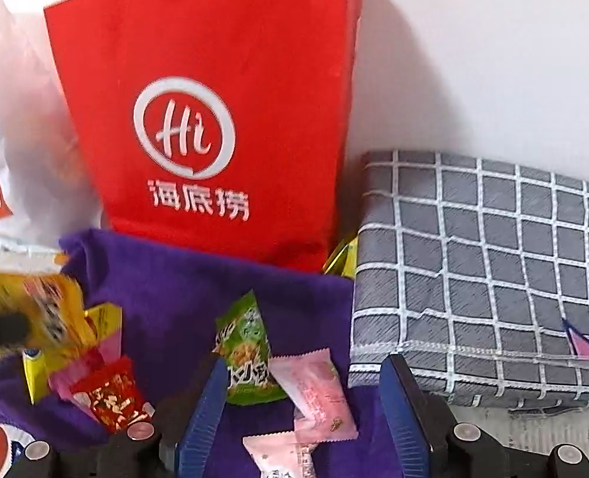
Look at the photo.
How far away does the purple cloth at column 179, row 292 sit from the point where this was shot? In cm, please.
32.1 centimeters
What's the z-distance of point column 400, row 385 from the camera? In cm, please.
9.1 centimeters
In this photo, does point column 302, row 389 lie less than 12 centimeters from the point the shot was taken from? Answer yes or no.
no
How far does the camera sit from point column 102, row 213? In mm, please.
360 millimeters
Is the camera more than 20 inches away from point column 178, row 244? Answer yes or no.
no
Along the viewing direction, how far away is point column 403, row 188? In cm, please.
32.4 centimeters
